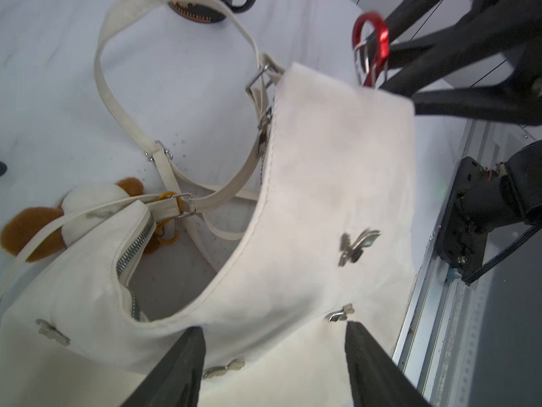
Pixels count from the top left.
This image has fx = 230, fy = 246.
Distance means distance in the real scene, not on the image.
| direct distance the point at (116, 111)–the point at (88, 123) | 1.2 inches |
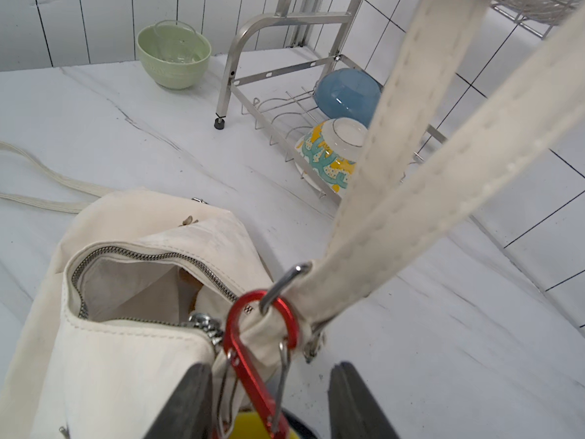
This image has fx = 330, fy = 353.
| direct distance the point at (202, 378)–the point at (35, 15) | 24.6 inches |
